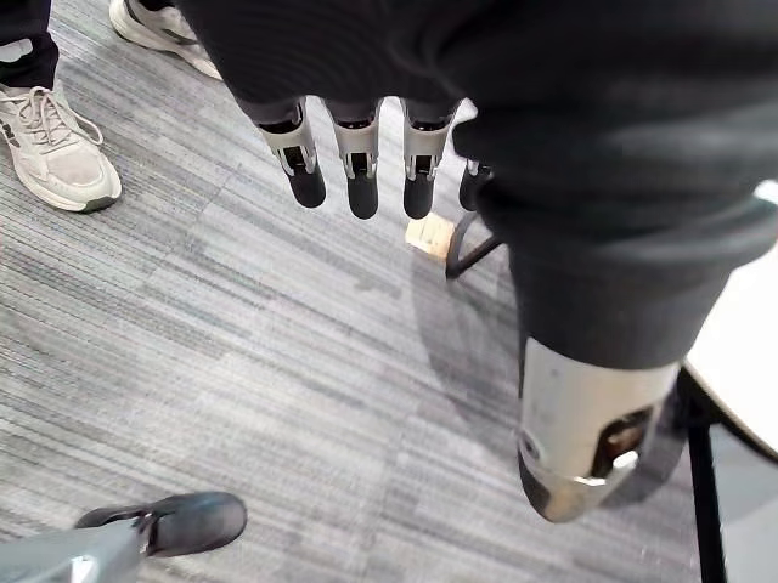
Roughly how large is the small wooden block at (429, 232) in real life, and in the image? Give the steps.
Physical size ≈ 9.0 cm
Edges: (410, 223), (448, 242)
Size in the image = sqrt((448 - 410)^2 + (242 - 223)^2) = 42 px
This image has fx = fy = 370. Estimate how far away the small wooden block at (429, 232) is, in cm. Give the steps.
Distance from the camera = focal length * physical size / size in the image = 370 * 9.0 / 42 = 79.3 cm
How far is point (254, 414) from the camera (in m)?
0.527
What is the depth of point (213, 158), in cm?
63.8
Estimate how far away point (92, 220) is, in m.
0.529
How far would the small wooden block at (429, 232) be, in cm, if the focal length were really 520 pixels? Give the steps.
Distance from the camera = focal length * physical size / size in the image = 520 * 9.0 / 42 = 111.4 cm
